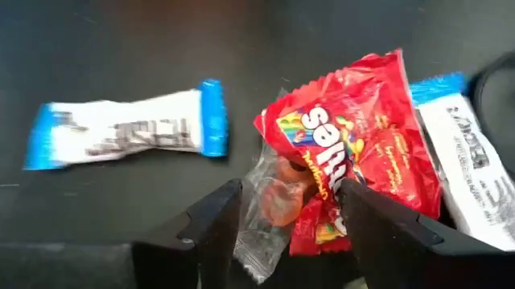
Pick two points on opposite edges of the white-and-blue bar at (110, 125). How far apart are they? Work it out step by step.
Physical span: about 10.0 cm
Edges: (29, 131), (227, 117)
Span in the image = sqrt((227 - 29)^2 + (131 - 117)^2) = 198 px
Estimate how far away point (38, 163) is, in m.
0.122
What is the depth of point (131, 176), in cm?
12.2
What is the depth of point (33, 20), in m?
0.146
